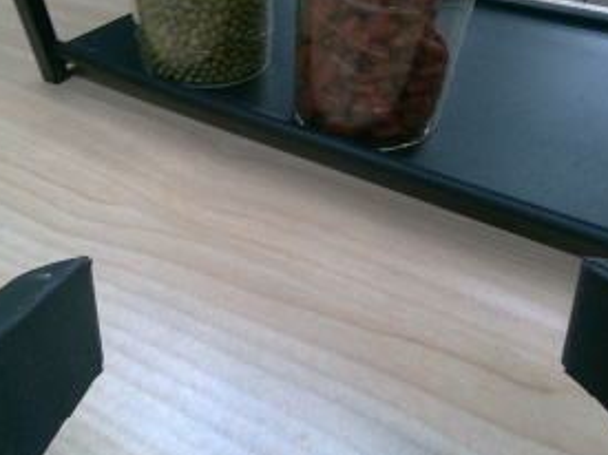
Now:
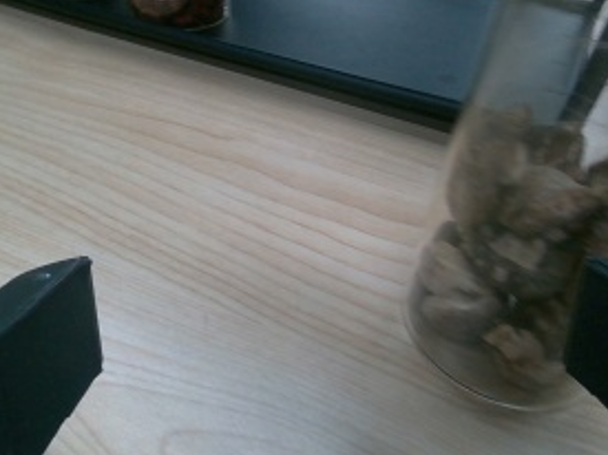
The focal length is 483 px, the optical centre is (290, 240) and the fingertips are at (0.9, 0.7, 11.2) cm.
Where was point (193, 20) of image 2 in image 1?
[399, 134]
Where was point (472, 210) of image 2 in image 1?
out of view
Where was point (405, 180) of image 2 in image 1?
out of view
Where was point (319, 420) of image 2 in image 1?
out of view
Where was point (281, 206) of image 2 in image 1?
out of view
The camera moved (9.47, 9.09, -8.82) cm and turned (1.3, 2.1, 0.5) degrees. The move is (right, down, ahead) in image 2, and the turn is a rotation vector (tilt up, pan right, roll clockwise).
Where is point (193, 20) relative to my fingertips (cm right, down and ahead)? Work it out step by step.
Same point in image 1: (399, 134)
Lens distortion: small
With the camera's turn undone = (399, 134) rotated by (-1.3, -2.1, -0.5) degrees = (379, 145)
Parallax in x = 379 - 193 = 186 px
Pixels from centre = 379 - 290 = 89 px
Depth = (focal length · move right - pixels from centre · move ahead) / parallax = (483 · 9.47 - 89 · (-8.82)) / 186 = (4574.01 - (-784.98)) / 186 = 5358.99 / 186 = 28.8 cm
Right of the camera = (x - centre x) · depth / focal length = (193 - 290) · 28.8 / 483 = -5.8 cm
Down from the camera = (y - centre y) · depth / focal length = (20 - 240) · 28.8 / 483 = -13.1 cm
From the fingertips = (right, down, depth) - fingertips = (-5.8, -13.1, 28.8) - (0.9, 0.7, 11.2) = (-6.7, -13.8, 17.6) cm
Would the fingertips close on that exact spot? no
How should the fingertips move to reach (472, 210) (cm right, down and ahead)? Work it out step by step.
Same point in image 1: out of view, so can't triangulate
Estimated depth ≈ 12.1 cm
Right of the camera = (x - centre x) · depth / focal length = (472 - 290) · 12.1 / 483 = 4.6 cm
Down from the camera = (y - centre y) · depth / focal length = (210 - 240) · 12.1 / 483 = -0.8 cm
From the fingertips = (right, down, depth) - fingertips = (4.6, -0.8, 12.1) - (0.9, 0.7, 11.2) = (3.7, -1.5, 0.9) cm
Would the fingertips close on that exact spot? maybe
